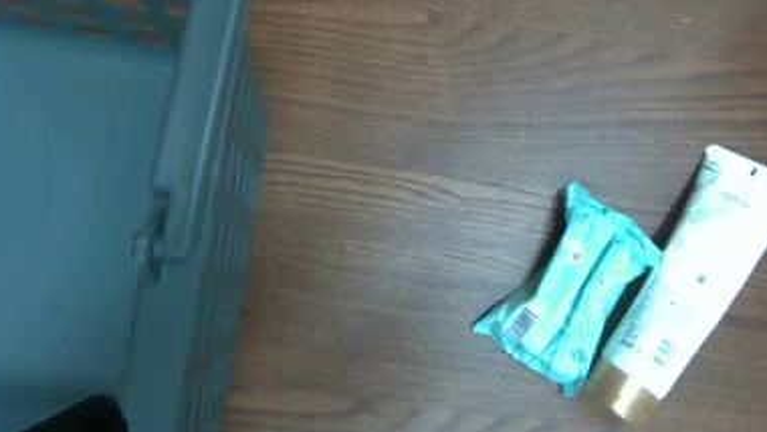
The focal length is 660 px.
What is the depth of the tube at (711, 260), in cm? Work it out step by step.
Actual span ≈ 20.3 cm
Endpoints: (630, 421), (760, 166)
Span in the image = sqrt((760 - 630)^2 + (421 - 166)^2) = 286 px
Distance = focal length * actual span / span in the image = 660 * 20.3 / 286 = 46.8 cm
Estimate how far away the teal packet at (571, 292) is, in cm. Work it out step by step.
Actual span ≈ 12.3 cm
Endpoints: (523, 364), (624, 215)
Span in the image = sqrt((624 - 523)^2 + (364 - 215)^2) = 180 px
Distance = focal length * actual span / span in the image = 660 * 12.3 / 180 = 45.1 cm
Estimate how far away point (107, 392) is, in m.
0.430
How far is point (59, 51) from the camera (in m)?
0.454
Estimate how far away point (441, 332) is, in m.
0.462
